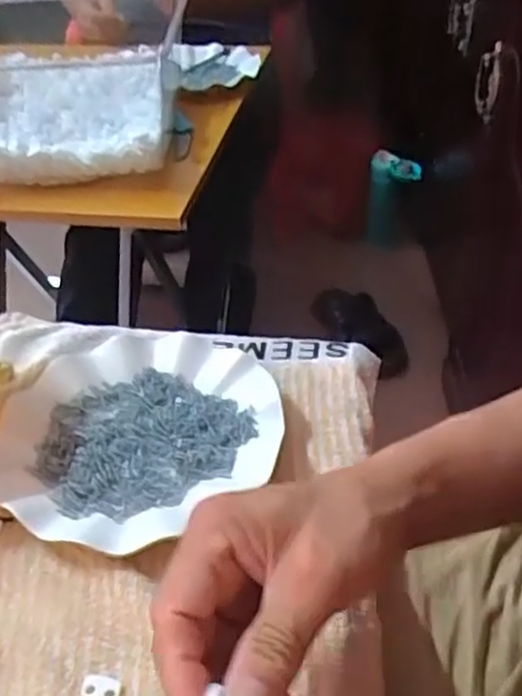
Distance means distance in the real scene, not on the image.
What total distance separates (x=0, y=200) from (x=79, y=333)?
283 millimetres

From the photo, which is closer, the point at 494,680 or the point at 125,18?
the point at 494,680

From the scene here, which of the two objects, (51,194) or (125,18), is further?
(125,18)

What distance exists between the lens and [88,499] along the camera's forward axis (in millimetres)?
435

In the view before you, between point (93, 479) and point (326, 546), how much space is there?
0.210 meters

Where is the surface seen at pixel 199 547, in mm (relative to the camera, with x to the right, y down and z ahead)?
(-25, 80, 290)

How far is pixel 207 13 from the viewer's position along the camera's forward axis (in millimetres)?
1384

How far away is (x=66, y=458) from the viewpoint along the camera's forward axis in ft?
1.516

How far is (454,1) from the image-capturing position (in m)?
1.188

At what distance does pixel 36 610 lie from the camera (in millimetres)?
389

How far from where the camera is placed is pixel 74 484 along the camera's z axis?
0.442 metres

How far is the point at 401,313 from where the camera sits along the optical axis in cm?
149.4

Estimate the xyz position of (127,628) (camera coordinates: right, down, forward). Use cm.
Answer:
(-7.0, 14.7, 37.6)

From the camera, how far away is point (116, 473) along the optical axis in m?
0.451

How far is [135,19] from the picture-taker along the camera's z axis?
1.205 metres

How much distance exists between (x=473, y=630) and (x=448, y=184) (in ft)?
4.854

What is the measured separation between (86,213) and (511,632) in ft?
1.865

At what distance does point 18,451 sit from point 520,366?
31.97 inches

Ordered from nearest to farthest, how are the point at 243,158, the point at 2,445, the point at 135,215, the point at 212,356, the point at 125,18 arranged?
the point at 2,445 < the point at 212,356 < the point at 135,215 < the point at 125,18 < the point at 243,158

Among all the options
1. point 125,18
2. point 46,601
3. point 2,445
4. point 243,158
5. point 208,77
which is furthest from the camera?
point 243,158

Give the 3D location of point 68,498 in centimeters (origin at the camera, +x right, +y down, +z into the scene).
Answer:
(-11.7, 9.1, 43.4)

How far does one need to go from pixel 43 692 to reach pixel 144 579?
0.237ft
